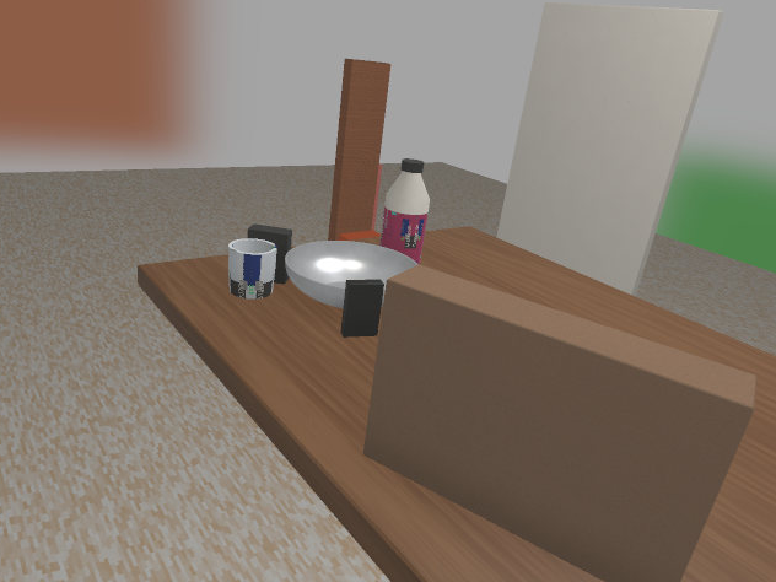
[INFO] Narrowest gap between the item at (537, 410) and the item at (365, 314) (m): 0.166
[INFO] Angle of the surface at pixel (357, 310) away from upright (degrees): 0
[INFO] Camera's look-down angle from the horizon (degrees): 23
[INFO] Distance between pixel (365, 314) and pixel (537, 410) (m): 0.299
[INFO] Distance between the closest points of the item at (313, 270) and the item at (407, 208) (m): 0.009
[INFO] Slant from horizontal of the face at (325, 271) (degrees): 31
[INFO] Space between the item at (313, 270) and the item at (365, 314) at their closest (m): 0.008
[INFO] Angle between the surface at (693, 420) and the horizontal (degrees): 90
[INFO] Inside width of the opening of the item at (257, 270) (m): 0.048
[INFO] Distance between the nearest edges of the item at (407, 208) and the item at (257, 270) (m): 0.161
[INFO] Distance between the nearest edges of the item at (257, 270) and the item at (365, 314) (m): 0.118
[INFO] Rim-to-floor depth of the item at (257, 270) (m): 0.053
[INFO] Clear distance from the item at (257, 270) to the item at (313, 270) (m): 0.011
